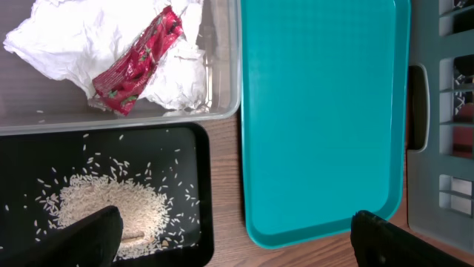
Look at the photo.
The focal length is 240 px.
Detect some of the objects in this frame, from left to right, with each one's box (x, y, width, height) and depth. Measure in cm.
- clear plastic container: [0, 0, 241, 135]; 25.8 cm
- black tray: [0, 123, 214, 143]; 31.8 cm
- crumpled white tissue: [4, 0, 201, 108]; 25.6 cm
- white rice pile: [45, 174, 125, 86]; 30.9 cm
- red candy wrapper: [93, 6, 90, 110]; 23.7 cm
- crumpled white tissue: [139, 37, 67, 73]; 29.5 cm
- teal plastic tray: [241, 0, 169, 248]; 37.8 cm
- gray plastic basket: [407, 0, 67, 254]; 39.9 cm

